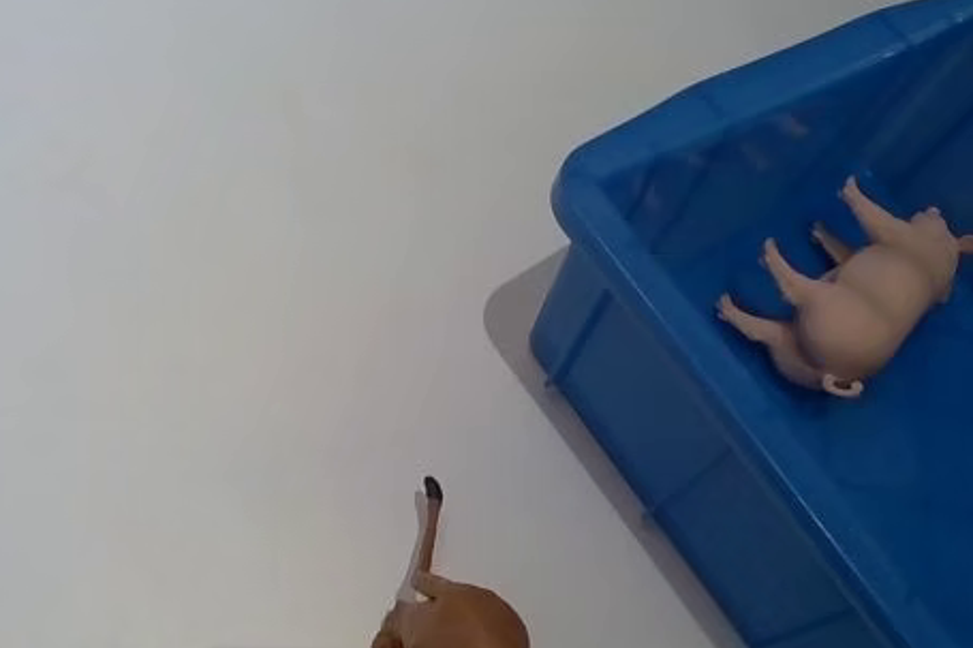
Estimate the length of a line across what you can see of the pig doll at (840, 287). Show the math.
Actual size ~ 6.3 cm
Edges: (773, 360), (908, 216)
Apparent size = sqrt((908 - 773)**2 + (360 - 216)**2) = 197 px
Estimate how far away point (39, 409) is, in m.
0.205
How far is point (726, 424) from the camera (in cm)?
17.0
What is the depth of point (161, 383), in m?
0.216
